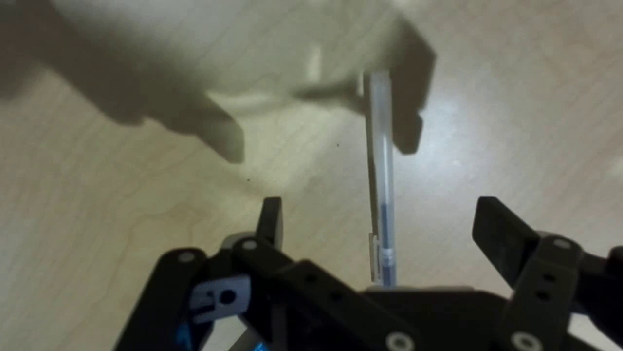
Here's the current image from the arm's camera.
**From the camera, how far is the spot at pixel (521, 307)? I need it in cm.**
8.0 centimeters

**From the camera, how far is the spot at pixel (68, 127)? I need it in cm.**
17.4 centimeters

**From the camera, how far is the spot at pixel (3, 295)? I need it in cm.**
22.0 centimeters

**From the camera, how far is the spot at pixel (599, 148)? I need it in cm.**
20.0 centimeters

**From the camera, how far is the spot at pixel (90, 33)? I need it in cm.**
15.5 centimeters

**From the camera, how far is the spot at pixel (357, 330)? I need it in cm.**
7.2 centimeters

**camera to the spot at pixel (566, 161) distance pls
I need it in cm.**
20.2 centimeters

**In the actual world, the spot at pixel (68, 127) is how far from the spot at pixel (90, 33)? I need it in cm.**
4.8 centimeters

